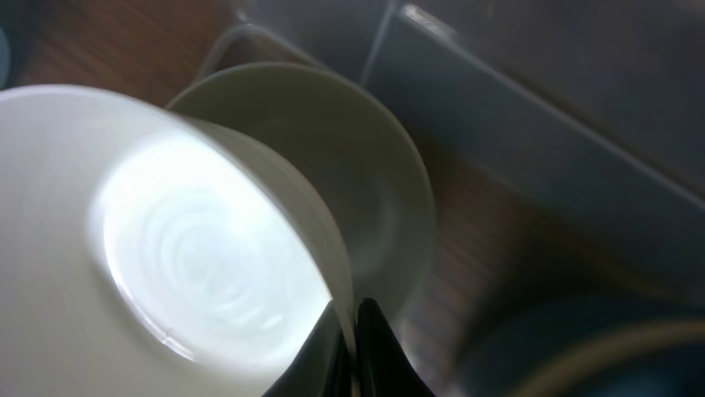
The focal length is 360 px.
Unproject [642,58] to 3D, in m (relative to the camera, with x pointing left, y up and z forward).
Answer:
(-0.147, 0.069, 0.178)

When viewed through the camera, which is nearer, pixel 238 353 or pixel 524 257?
pixel 238 353

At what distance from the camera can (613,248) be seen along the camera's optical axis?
0.183 meters

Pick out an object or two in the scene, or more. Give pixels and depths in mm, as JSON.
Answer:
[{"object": "pale bowl", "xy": [380, 178], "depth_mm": 186}]

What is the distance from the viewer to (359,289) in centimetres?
19.0

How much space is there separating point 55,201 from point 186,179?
0.045m

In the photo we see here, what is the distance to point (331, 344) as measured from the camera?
71 millimetres

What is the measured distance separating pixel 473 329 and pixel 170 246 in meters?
0.153

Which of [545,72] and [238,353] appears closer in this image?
[238,353]

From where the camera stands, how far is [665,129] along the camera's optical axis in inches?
7.05

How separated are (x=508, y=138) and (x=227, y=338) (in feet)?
0.522

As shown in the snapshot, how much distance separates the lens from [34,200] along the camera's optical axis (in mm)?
115

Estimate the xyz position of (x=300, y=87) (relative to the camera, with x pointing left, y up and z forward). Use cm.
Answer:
(2.5, 5.6, 18.1)

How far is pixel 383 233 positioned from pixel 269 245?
8.2cm

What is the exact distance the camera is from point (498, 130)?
18.2 centimetres

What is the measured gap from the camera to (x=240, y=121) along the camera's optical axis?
18.6 centimetres

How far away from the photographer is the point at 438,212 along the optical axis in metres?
0.186
